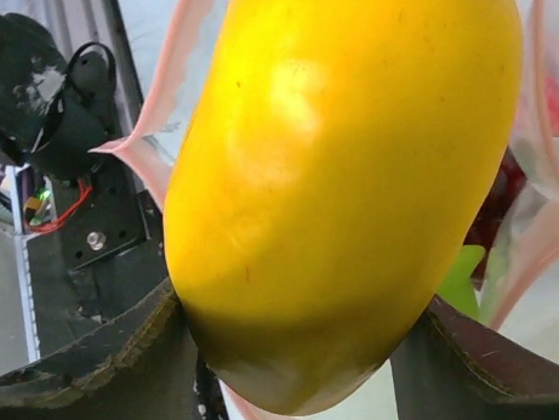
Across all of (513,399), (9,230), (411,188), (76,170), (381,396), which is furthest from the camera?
(9,230)

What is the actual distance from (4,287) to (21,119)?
0.174m

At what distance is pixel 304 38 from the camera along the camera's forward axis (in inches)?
2.93

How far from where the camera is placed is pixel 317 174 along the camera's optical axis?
0.262 ft

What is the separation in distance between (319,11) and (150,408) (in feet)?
0.229

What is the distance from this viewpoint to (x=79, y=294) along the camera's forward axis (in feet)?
1.326

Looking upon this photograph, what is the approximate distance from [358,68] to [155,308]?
0.063 metres

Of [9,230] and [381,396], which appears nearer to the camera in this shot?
[381,396]

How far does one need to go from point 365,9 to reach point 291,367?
7.1cm

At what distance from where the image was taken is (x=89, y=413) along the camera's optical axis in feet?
0.209

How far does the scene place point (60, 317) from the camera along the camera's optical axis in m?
0.403

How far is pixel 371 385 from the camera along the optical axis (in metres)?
0.320

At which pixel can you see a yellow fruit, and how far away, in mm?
(343, 155), 78 mm

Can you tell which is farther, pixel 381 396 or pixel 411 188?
pixel 381 396

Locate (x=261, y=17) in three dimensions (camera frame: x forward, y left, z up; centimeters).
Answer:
(7.9, 0.3, 2.9)

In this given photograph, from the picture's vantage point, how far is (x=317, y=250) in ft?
0.285

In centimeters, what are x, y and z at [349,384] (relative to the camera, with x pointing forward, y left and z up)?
(11.4, -1.6, -3.9)

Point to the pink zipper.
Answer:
(169, 94)

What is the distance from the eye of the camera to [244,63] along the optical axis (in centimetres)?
8.2
